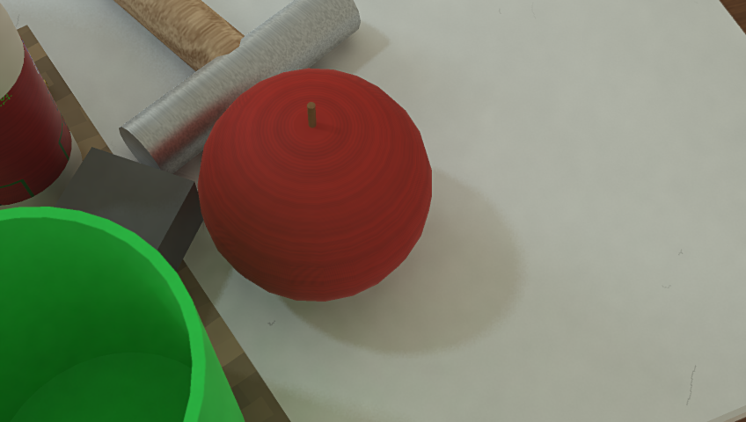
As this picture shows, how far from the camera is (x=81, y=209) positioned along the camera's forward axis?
11.51 inches

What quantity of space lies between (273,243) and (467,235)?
0.318 ft

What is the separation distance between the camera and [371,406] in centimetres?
28.9

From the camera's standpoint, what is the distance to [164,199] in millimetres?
295

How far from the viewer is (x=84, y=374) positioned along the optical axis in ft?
0.941

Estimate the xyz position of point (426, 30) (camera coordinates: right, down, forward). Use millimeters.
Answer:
(24, -83, 372)

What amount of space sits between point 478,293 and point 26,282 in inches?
6.31

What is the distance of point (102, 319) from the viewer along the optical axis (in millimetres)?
262

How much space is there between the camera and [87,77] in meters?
0.354

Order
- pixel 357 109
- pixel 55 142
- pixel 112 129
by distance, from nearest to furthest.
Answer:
pixel 357 109 < pixel 55 142 < pixel 112 129

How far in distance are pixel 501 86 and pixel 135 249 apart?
20.7 cm

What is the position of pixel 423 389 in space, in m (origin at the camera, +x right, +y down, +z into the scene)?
(0.018, 0.064, 0.292)

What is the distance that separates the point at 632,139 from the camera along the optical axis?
1.138 feet

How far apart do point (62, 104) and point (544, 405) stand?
0.232 m

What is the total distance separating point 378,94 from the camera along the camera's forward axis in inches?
10.74

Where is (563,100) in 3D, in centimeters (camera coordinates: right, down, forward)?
(8.3, -4.8, 35.6)

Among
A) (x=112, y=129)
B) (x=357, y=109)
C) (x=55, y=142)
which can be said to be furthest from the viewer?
(x=112, y=129)

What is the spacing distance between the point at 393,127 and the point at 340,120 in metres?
0.019

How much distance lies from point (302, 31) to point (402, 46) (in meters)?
0.052

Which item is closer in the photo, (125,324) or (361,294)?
(125,324)

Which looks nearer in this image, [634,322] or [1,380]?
[1,380]

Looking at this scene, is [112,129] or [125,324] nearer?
[125,324]

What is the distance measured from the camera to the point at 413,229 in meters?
0.271
